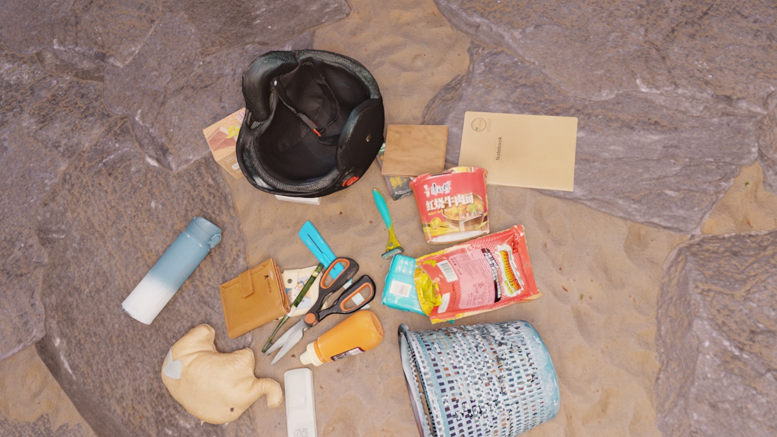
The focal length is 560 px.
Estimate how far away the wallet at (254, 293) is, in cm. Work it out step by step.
Edges: (223, 312), (284, 283)
True size parallel to the image plane: about 12.0 cm
Size in pixels = sqrt((284 - 223)^2 + (312 - 283)^2) = 68 px
Distance from the camera = focal length * true size / size in pixels = 560 * 12.0 / 68 = 98.8 cm
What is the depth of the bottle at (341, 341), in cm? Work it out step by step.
Edges: (300, 361), (380, 322)
True size parallel to the image plane: about 15.2 cm
Size in pixels = sqrt((380 - 300)^2 + (361 - 322)^2) = 89 px
Distance from the camera = focal length * true size / size in pixels = 560 * 15.2 / 89 = 95.6 cm
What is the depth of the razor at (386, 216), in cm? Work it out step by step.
Edges: (376, 189), (387, 258)
True size parallel to the image plane: about 12.8 cm
Size in pixels = sqrt((387 - 376)^2 + (258 - 189)^2) = 70 px
Distance from the camera = focal length * true size / size in pixels = 560 * 12.8 / 70 = 102.4 cm
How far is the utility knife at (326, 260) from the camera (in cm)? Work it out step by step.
Edges: (302, 225), (361, 301)
True size parallel to the image plane: about 17.5 cm
Size in pixels = sqrt((361 - 302)^2 + (301 - 225)^2) = 96 px
Distance from the camera = focal length * true size / size in pixels = 560 * 17.5 / 96 = 102.1 cm
